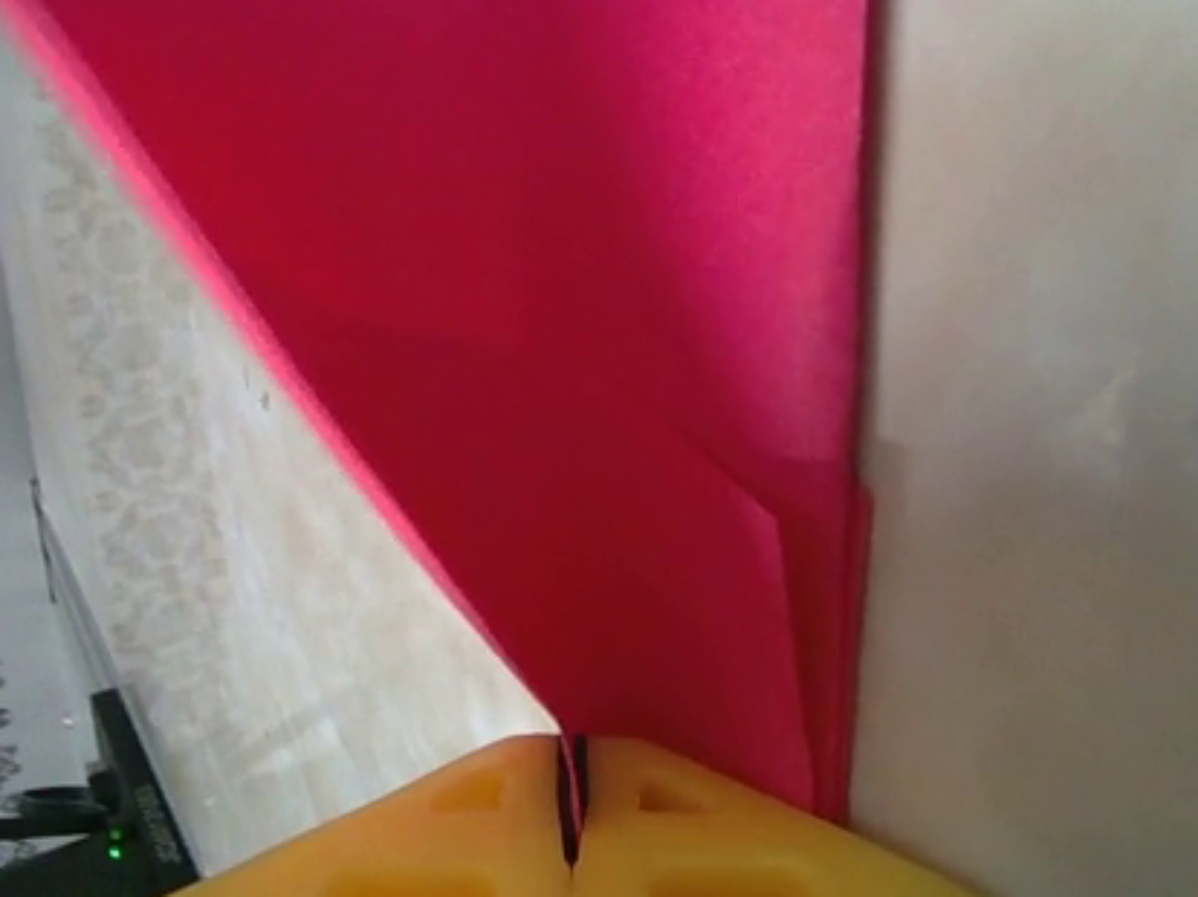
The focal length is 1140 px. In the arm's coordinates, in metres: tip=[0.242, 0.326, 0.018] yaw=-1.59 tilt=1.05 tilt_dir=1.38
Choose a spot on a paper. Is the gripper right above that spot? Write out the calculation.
Paper: pixel (510, 151)
Where the gripper would land: (663, 765)
Error right in the image ≈ -0.003 m
Error up in the image ≈ 0.052 m
Image right, in the arm's axes = (cos(yaw), sin(yaw)) = (cos(-1.59), sin(-1.59)) = (-0.019, -1.000)
Image up, in the arm's axes = (-sin(yaw), cos(yaw)) = (1.000, -0.019)
Move = error right · image right + error up · image up = -0.003 · (-0.019, -1.000) + 0.052 · (1.000, -0.019) = (0.052, 0.002) m
Target = tip + move = (0.242, 0.326) + (0.052, 0.002) = (0.294, 0.328) m
Length of the move = √(0.052² + 0.002²) = 0.052 m
Lined up (within 0.02 m)? 0.052 ≥ 0.02, so no
